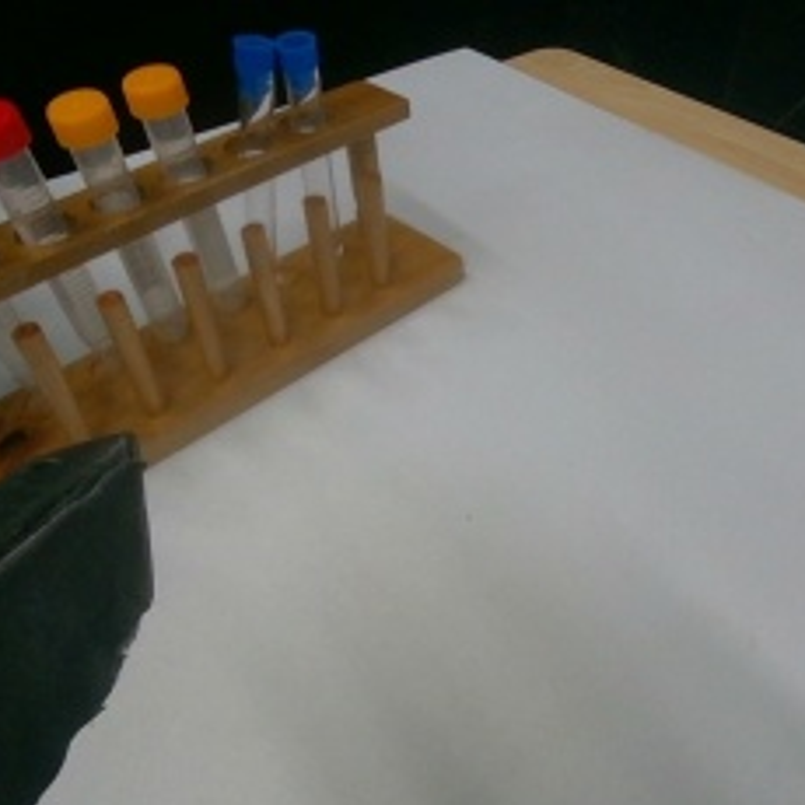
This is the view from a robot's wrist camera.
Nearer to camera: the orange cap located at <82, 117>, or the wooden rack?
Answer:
orange cap
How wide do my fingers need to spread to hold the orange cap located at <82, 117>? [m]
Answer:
0.020
